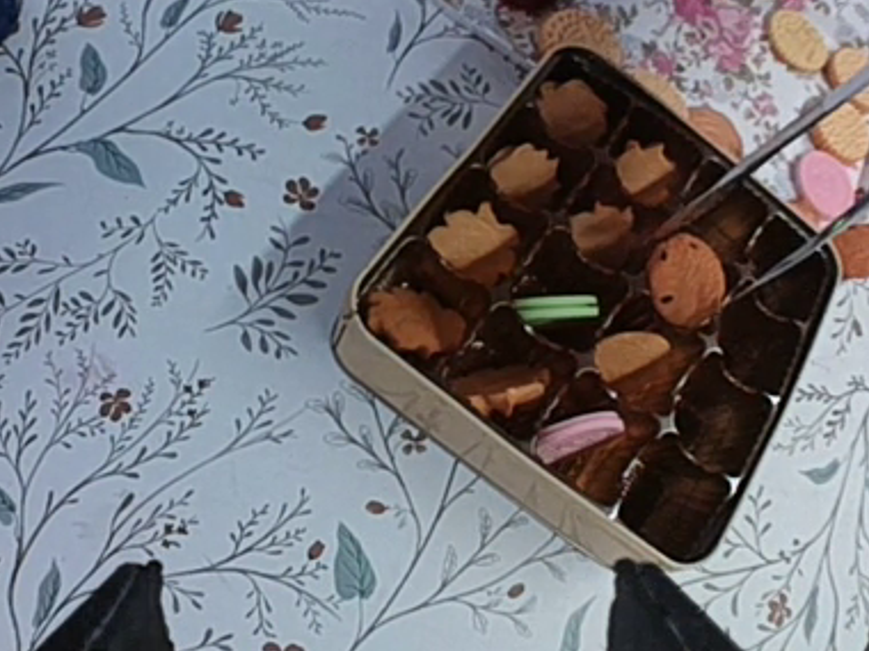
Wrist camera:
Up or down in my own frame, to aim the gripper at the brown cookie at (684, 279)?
down
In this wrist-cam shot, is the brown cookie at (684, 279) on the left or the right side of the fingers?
right
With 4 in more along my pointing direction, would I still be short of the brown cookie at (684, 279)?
yes
